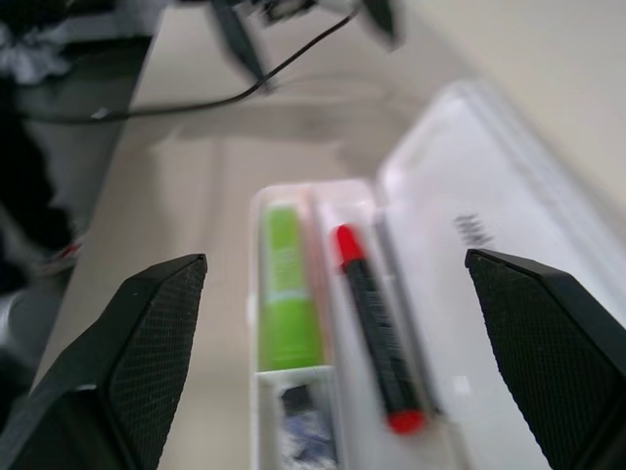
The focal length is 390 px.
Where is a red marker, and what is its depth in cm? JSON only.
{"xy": [405, 415], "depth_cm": 16.9}
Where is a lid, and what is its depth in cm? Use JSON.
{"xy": [501, 186], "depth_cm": 18.2}
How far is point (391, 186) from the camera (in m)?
0.262
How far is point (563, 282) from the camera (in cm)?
7.2
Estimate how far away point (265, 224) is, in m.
0.262
